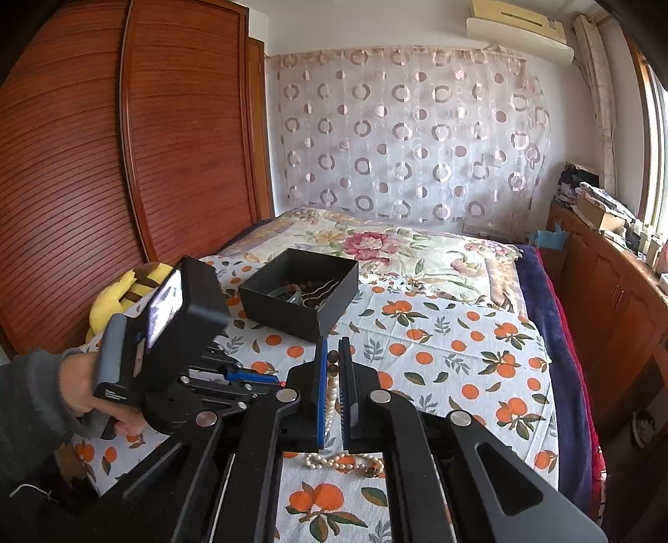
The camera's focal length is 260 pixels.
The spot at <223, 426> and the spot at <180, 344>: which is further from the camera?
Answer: The spot at <180, 344>.
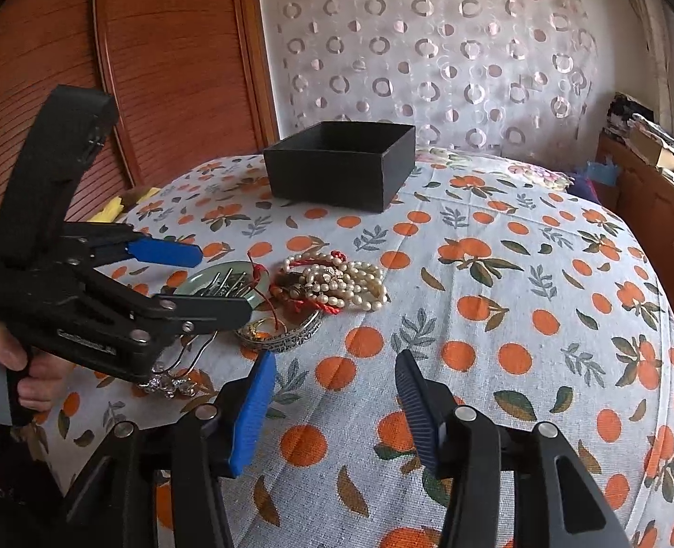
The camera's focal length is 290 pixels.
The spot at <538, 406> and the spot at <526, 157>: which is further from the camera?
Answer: The spot at <526, 157>.
